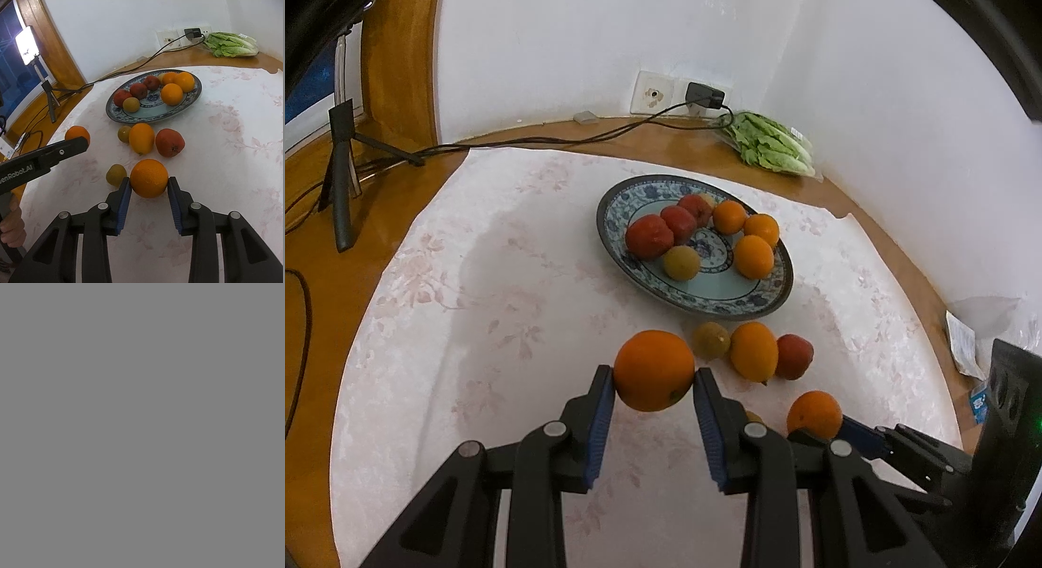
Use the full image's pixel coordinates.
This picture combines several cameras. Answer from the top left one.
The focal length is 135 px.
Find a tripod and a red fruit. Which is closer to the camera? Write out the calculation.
Tripod: at (49, 91), depth ~ 34.1 cm
Red fruit: at (170, 142), depth ~ 13.8 cm
Compare the depths: 13.8 < 34.1
Answer: red fruit
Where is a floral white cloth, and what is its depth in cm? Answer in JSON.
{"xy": [248, 130], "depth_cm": 14.1}
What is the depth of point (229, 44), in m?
0.28
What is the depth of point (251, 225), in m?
0.08
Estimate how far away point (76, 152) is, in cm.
13.0
